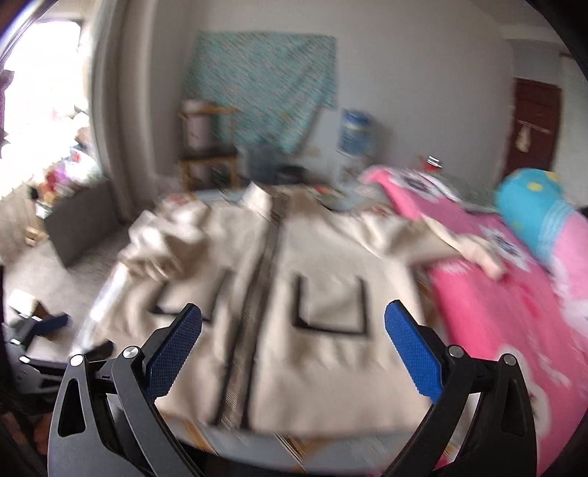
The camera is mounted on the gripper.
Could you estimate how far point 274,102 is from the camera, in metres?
Its depth is about 1.723 m.

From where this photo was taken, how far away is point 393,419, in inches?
I'd estimate 7.1 in.

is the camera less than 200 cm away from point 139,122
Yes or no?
yes

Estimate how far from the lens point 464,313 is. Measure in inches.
11.4 in, roughly.

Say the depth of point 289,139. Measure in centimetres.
Roughly 193.4 cm.

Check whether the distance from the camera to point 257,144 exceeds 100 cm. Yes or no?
yes

